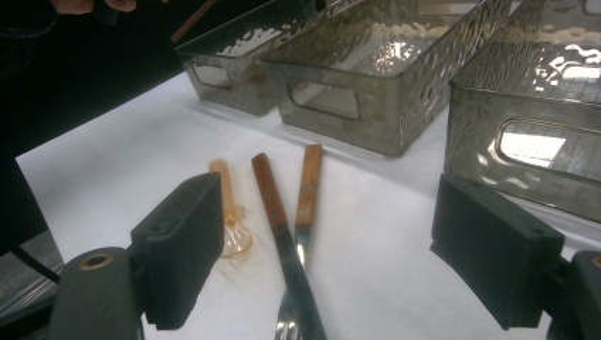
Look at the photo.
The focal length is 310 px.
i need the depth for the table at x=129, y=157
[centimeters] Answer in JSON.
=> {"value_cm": 37.5}
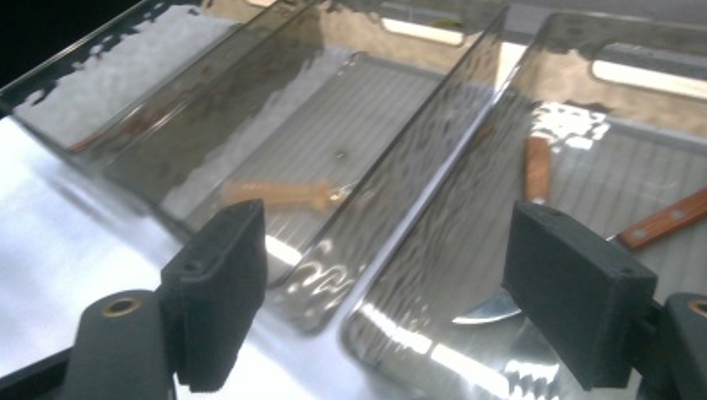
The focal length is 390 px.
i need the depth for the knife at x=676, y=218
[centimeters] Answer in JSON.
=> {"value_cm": 22.7}
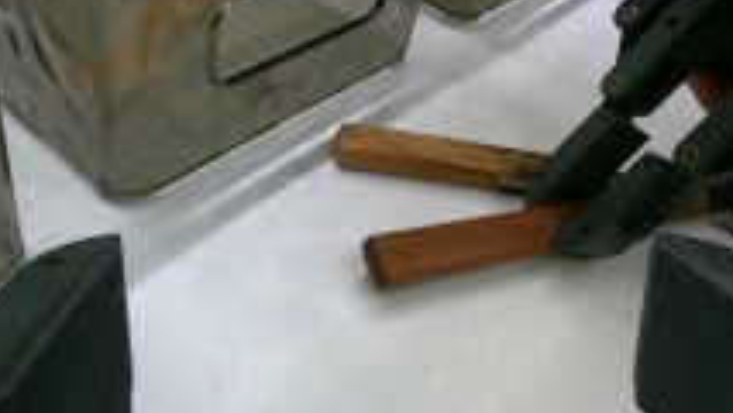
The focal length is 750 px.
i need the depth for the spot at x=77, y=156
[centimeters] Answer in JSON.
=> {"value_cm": 22.9}
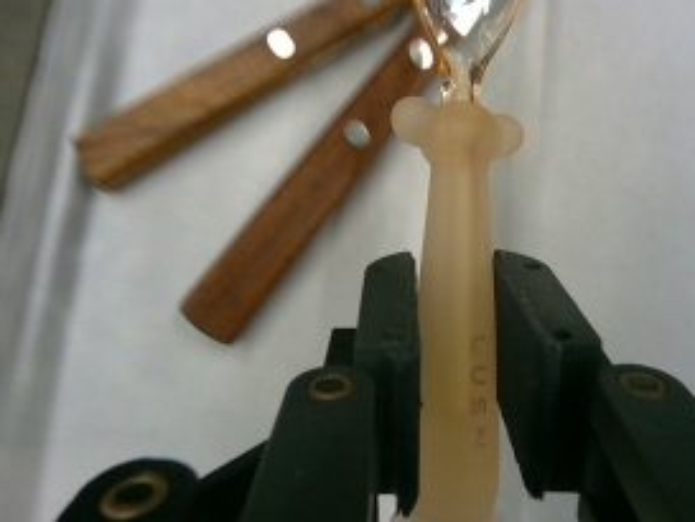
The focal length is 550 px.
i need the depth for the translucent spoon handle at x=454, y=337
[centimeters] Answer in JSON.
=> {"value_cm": 8.8}
